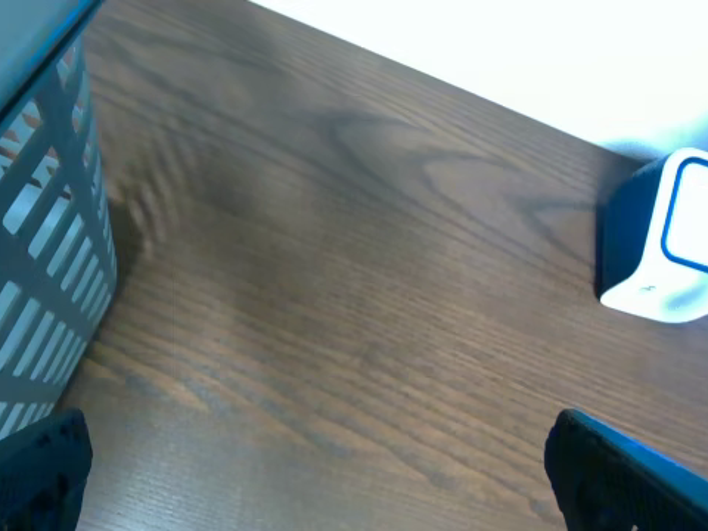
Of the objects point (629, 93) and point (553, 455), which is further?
point (629, 93)

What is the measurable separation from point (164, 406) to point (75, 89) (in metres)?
0.228

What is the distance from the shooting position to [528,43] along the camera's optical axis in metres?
0.419

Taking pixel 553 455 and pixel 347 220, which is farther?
pixel 347 220

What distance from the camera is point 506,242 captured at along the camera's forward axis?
0.432m

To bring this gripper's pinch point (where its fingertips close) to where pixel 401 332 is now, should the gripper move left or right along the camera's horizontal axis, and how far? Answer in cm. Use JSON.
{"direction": "right", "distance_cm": 4.5}

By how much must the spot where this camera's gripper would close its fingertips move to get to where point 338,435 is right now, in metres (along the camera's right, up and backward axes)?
(-0.003, -0.087, -0.244)

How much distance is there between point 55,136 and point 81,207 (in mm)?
57

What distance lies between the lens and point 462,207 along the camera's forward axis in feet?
1.416

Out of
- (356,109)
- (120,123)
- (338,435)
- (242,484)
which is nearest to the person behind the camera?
(242,484)

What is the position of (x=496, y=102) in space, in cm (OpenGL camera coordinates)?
(13.9, 16.1, -48.3)

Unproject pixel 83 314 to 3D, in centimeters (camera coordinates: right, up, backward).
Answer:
(-16.1, -2.9, -27.2)

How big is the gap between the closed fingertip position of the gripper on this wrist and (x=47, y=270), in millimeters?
160

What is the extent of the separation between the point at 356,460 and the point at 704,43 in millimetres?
408

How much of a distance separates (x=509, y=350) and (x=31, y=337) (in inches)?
13.17

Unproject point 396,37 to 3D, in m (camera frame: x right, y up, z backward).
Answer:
(0.038, 0.211, -0.447)

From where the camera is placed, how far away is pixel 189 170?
1.231 feet

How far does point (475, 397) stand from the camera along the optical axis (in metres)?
0.377

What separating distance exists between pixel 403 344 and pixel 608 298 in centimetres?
19.0

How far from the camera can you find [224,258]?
35.9 cm

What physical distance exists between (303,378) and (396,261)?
0.122 metres

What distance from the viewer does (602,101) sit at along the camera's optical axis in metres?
0.453

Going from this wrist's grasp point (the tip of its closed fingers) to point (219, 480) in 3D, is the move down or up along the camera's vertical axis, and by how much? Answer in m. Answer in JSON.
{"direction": "down", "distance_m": 0.108}

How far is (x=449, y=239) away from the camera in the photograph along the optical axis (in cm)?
41.7

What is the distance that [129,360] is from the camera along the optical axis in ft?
1.041

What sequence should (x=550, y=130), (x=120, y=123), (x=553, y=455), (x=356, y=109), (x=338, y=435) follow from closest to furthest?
1. (x=553, y=455)
2. (x=338, y=435)
3. (x=120, y=123)
4. (x=356, y=109)
5. (x=550, y=130)
